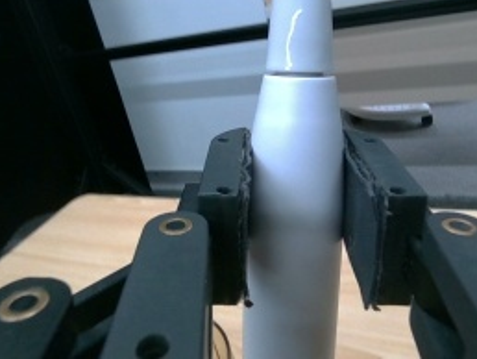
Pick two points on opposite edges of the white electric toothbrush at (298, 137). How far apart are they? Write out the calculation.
Physical span ≈ 2.1 cm
Edges: (252, 135), (340, 139)
Span in the image = √((340 - 252)² + (139 - 135)²) = 88 px
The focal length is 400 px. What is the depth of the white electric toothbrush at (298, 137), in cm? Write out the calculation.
Distance from the camera = focal length × physical span / span in the image = 400 × 2.1 / 88 = 9.5 cm
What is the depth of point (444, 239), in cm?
6.7
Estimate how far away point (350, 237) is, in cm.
9.3
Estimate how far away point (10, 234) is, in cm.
137.1
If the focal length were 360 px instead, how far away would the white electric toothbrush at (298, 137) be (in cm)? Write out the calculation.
Distance from the camera = focal length × physical span / span in the image = 360 × 2.1 / 88 = 8.6 cm
